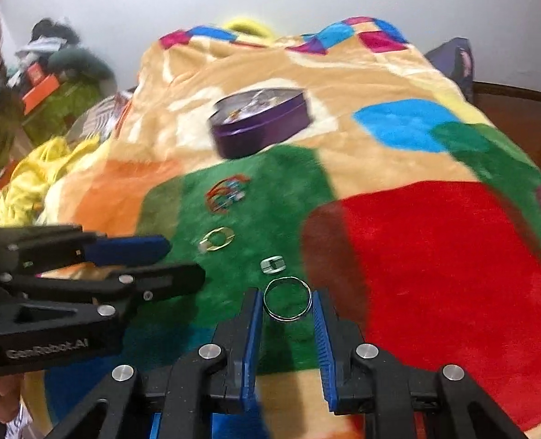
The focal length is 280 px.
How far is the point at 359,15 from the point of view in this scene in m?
1.155

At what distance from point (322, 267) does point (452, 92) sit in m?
0.513

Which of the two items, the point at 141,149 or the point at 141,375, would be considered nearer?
the point at 141,375

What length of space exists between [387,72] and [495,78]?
167.0cm

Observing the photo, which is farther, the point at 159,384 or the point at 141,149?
the point at 141,149

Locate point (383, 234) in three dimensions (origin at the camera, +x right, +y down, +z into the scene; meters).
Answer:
(0.063, 0.008, 0.152)

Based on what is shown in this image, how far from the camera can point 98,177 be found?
246 millimetres

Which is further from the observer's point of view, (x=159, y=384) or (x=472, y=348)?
(x=472, y=348)

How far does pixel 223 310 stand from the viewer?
0.471 ft

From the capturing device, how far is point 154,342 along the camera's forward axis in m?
0.135

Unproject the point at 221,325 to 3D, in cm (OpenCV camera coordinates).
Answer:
(-1.7, 3.6, 9.2)

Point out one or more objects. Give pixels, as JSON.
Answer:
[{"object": "thin silver hoop", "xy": [288, 298]}]

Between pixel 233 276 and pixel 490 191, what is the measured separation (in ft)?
0.588

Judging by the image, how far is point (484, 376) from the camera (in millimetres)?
89

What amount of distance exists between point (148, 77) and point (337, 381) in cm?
80.4

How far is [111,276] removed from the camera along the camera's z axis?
0.384 ft

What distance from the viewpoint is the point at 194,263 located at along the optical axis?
14.9cm

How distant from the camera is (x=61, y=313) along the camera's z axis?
78 millimetres
